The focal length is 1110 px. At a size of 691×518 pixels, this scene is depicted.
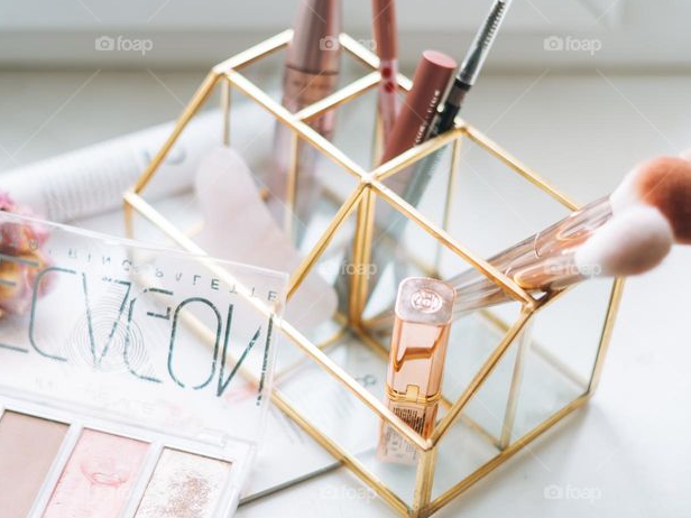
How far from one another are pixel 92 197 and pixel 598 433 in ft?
1.19

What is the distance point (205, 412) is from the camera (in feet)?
2.05

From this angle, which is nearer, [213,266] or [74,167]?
[213,266]

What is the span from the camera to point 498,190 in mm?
647

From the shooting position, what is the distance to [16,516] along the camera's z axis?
0.57m

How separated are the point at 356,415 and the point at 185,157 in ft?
0.75

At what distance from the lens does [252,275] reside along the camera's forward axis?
2.00 feet

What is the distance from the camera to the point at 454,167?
0.68m

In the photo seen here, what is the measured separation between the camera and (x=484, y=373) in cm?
57

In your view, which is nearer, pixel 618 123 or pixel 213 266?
pixel 213 266

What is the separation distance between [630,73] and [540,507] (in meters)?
0.40

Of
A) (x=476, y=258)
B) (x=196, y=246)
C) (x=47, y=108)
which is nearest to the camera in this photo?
(x=476, y=258)

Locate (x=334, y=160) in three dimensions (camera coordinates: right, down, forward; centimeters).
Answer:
(-1, -5, 62)

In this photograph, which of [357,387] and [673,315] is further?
[673,315]

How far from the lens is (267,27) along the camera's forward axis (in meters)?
0.82

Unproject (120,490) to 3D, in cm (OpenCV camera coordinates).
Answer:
(-12, 12, 59)

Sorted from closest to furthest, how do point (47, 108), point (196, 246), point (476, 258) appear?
point (476, 258) → point (196, 246) → point (47, 108)

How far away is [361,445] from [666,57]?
0.42 m

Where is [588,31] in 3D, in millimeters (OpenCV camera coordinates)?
(182, -170, 838)

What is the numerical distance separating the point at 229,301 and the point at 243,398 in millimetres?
57

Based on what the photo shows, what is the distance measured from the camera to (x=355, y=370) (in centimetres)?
68

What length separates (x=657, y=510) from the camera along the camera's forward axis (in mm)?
623

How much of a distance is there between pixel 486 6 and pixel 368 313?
0.26 meters
